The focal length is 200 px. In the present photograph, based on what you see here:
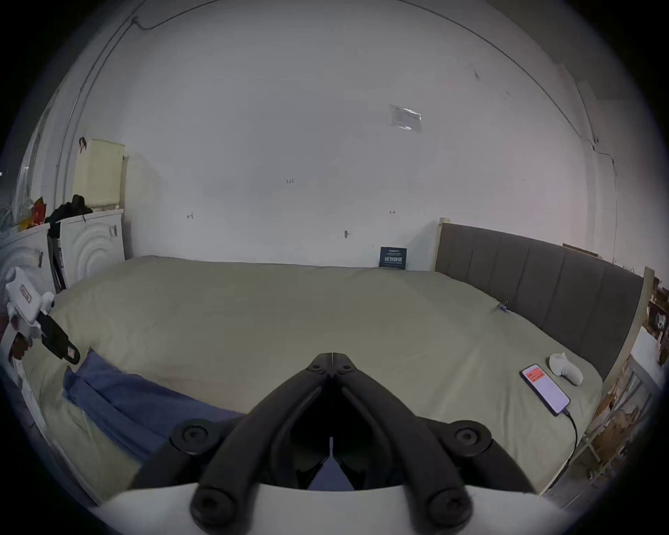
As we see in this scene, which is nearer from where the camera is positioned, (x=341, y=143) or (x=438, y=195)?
(x=341, y=143)

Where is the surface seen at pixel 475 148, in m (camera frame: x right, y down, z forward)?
(1.029, -0.872, 1.037)

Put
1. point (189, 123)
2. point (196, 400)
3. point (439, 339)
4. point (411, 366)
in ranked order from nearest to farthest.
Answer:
point (196, 400) < point (411, 366) < point (439, 339) < point (189, 123)

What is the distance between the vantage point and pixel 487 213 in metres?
1.178

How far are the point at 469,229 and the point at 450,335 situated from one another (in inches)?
25.36

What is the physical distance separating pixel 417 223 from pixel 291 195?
0.775 metres

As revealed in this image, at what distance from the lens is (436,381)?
0.310 metres

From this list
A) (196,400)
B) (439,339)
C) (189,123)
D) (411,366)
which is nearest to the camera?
(196,400)

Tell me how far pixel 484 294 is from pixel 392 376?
621 millimetres

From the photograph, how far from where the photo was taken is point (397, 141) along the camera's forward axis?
3.275ft

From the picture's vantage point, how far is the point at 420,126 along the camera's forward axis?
0.977m

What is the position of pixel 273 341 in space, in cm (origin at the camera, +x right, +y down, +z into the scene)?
(-13.9, 16.5, 41.4)

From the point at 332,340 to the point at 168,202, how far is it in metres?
1.311

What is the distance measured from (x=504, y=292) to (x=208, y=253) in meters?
1.513

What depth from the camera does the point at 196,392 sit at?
236mm

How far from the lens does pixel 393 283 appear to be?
33.80 inches

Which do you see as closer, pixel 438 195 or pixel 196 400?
pixel 196 400

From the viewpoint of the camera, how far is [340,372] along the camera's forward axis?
8.4 cm

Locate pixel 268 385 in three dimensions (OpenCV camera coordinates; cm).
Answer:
(-11.4, 20.3, 29.1)

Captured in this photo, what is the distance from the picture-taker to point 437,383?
1.001 ft

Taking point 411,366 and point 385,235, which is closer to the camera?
point 411,366

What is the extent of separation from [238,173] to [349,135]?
667 mm

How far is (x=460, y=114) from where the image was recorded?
0.956m
